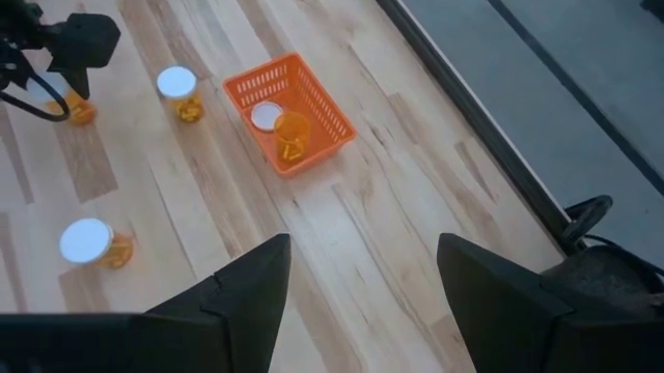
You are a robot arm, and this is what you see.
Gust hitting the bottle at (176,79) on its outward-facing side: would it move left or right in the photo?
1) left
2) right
2) right
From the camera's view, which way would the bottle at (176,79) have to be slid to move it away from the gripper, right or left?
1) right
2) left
2) left
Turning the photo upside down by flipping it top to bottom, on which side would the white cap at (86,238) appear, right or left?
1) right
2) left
2) left
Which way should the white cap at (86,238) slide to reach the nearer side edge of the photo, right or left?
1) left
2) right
1) left
